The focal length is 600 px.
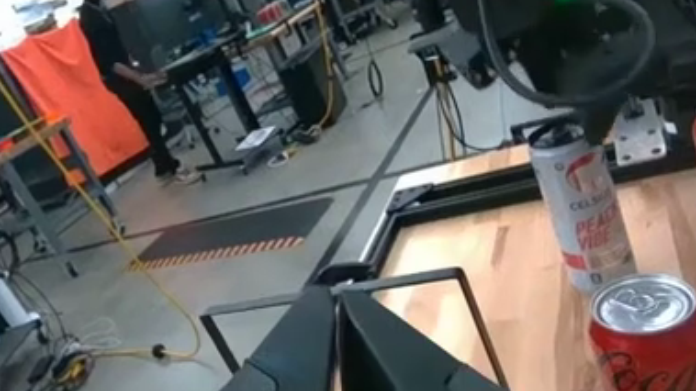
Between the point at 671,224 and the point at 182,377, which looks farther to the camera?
the point at 182,377

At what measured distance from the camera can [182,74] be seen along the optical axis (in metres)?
4.50

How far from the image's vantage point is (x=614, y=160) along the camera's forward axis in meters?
0.76

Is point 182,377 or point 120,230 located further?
point 120,230

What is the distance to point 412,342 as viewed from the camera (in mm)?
82

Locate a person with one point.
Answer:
[101,39]

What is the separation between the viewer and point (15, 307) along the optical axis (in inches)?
128.16

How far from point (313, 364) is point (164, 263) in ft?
12.29

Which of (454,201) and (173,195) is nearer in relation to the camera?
(454,201)

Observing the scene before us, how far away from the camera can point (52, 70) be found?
5098 millimetres

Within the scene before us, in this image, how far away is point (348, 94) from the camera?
17.786 feet

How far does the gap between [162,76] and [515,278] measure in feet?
13.88

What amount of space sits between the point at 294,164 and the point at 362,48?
220.5cm

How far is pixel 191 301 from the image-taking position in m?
2.98

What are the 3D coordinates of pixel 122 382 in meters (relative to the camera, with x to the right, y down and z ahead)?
(-1.009, 0.836, 2.538)

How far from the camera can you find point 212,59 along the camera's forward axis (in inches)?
179.47

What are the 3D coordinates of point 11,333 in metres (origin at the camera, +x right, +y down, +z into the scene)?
(-1.936, 0.794, 3.207)

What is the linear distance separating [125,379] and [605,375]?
257.0 cm
